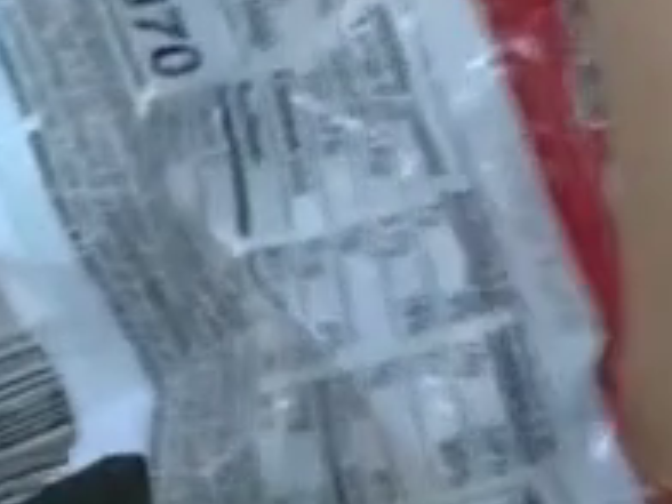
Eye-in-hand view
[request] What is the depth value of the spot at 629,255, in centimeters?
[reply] The camera is 13.2 centimeters from the spot at 629,255.
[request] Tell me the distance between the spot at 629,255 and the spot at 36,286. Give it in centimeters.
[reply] Around 6.7 centimeters, point to point.
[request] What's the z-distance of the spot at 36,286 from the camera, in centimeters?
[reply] 11.9 centimeters.
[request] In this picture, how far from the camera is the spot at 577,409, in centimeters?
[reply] Around 10.3 centimeters.
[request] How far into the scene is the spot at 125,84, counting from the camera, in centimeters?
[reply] Looks like 11.6 centimeters.
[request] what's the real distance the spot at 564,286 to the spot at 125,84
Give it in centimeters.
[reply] ~4.8 centimeters
